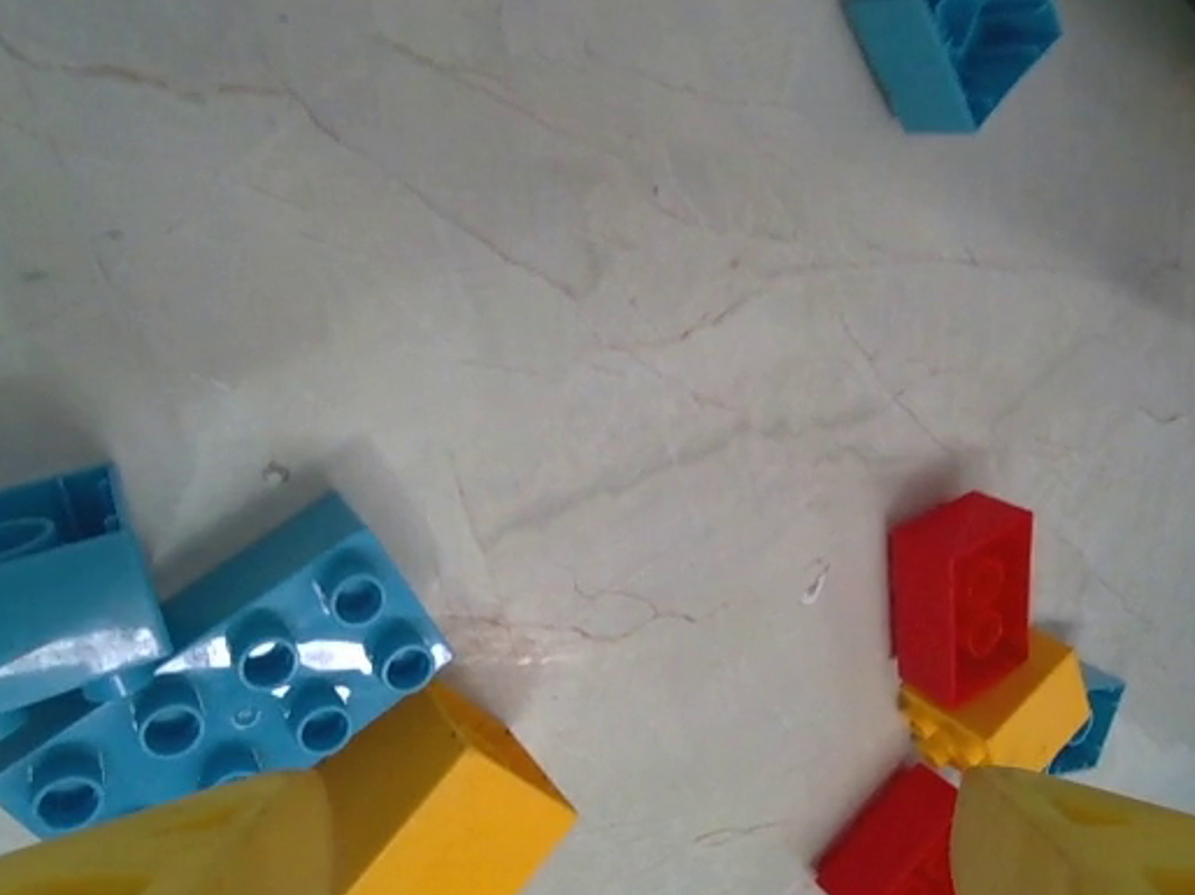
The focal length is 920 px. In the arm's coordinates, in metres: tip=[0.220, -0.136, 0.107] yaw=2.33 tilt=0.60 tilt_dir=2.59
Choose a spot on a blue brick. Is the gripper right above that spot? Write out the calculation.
Blue brick: pixel (252, 691)
Where the gripper would land: (395, 579)
Offset right in the picture ≈ -0.024 m
Offset up in the picture ≈ -0.013 m
Picture right, in the arm's axes = (cos(yaw), sin(yaw)) = (cos(2.33), sin(2.33)) = (-0.688, 0.725)
Picture up, in the arm's axes = (-sin(yaw), cos(yaw)) = (-0.725, -0.688)
Move = offset right × picture right + offset up × picture up = -0.024 × (-0.688, 0.725) + (-0.013) × (-0.725, -0.688) = (0.026, -0.008) m
Goal = tip + move = (0.220, -0.136) + (0.026, -0.008) = (0.246, -0.144) m
Distance to move = √(0.026² + (-0.008)²) = 0.027 m
Lined up (within 0.02 m)? 0.027 ≥ 0.02, so no
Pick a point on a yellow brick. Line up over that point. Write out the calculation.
Yellow brick: pixel (442, 831)
Where the gripper would land: (395, 579)
Offset right in the picture ≈ 0.000 m
Offset up in the picture ≈ -0.043 m
Picture right, in the arm's axes = (cos(yaw), sin(yaw)) = (cos(2.33), sin(2.33)) = (-0.688, 0.725)
Picture up, in the arm's axes = (-sin(yaw), cos(yaw)) = (-0.725, -0.688)
Move = offset right × picture right + offset up × picture up = 0.000 × (-0.688, 0.725) + (-0.043) × (-0.725, -0.688) = (0.031, 0.030) m
Goal = tip + move = (0.220, -0.136) + (0.031, 0.030) = (0.251, -0.106) m
Distance to move = √(0.031² + 0.030²) = 0.043 m
Lined up already (within 0.02 m)? 0.043 ≥ 0.02, so no
